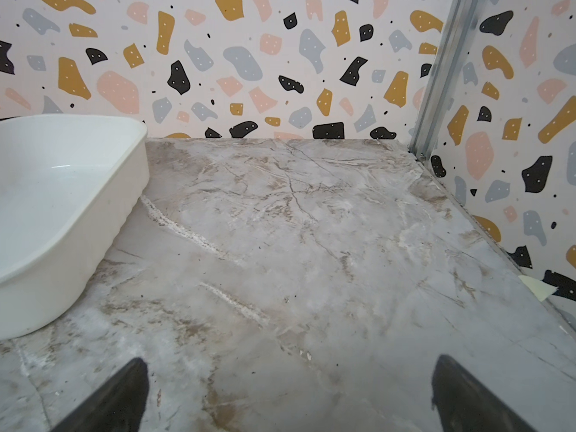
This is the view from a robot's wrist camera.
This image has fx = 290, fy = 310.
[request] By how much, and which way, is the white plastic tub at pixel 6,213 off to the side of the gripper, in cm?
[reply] left 28
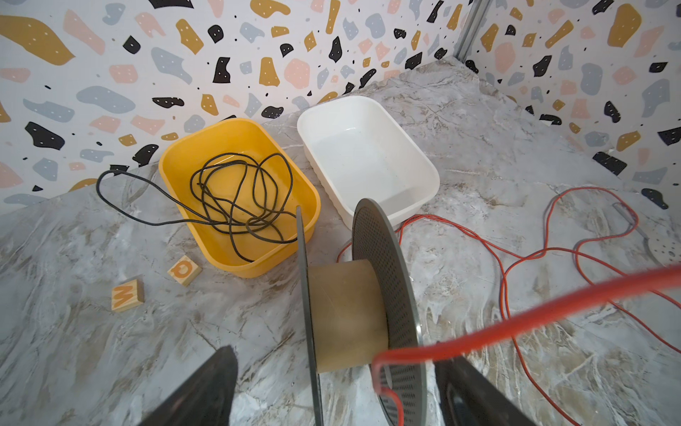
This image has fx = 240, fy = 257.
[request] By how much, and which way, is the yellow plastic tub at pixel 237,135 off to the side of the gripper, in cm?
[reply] left 17
